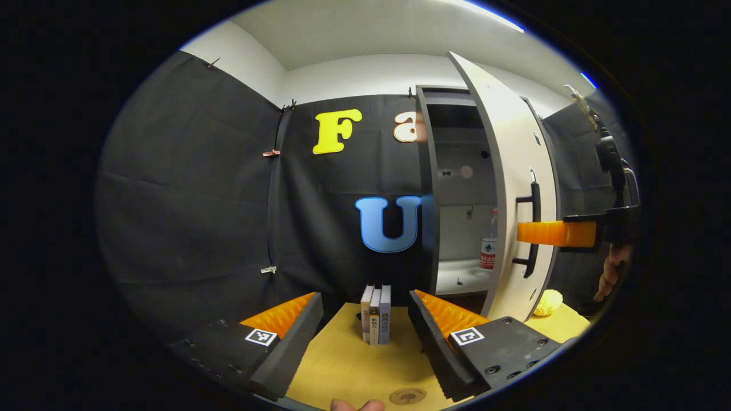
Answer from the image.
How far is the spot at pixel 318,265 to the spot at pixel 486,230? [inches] 34.7 in.
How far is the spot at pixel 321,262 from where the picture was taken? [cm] 96.9 cm.
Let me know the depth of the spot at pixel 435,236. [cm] 40.4 cm.
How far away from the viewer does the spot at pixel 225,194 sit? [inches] 25.0 in.
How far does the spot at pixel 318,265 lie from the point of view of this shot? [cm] 97.4 cm.
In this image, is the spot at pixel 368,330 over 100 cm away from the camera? Nope.
